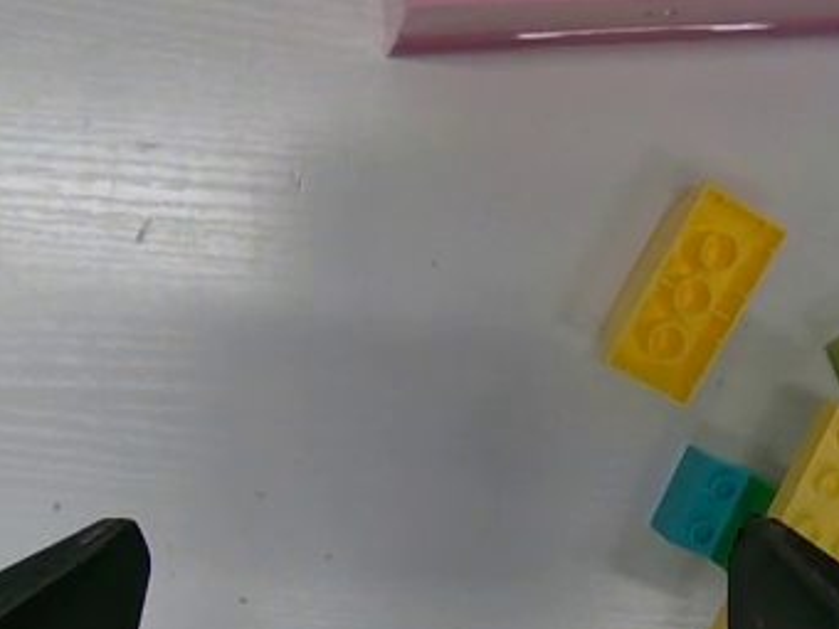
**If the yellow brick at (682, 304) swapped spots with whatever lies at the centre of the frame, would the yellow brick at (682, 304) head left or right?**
left

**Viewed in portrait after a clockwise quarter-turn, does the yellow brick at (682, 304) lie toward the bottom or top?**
bottom

